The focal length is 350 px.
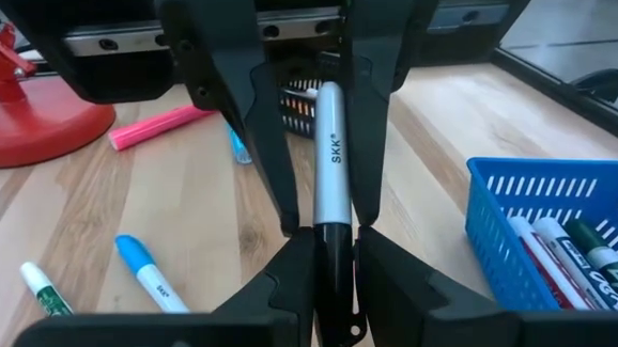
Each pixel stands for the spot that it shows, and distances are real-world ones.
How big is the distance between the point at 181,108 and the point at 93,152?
9.4 centimetres

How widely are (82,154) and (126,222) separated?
0.379 feet

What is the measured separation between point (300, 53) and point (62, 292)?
20.4 centimetres

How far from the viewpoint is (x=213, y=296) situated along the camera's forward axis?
0.211 meters

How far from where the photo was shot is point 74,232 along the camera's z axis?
0.248 metres

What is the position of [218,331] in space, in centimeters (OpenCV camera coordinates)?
(-0.9, 1.6, 3.5)

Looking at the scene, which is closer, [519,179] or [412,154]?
[519,179]

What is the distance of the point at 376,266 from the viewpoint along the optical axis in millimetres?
82

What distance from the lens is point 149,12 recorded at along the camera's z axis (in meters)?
0.127

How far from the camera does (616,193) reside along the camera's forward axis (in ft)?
0.783

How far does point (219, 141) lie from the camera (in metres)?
0.349

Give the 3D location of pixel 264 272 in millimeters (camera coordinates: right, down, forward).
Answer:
(-10, 21, 74)

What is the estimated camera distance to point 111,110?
37.4 cm

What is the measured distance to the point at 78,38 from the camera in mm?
123

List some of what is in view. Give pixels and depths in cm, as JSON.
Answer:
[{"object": "grey marker", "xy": [330, 156], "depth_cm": 10.9}]

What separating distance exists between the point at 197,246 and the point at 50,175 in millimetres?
165

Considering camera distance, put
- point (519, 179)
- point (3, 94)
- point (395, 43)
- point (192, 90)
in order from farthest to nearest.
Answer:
point (3, 94) > point (519, 179) > point (192, 90) > point (395, 43)

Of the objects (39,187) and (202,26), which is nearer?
(202,26)
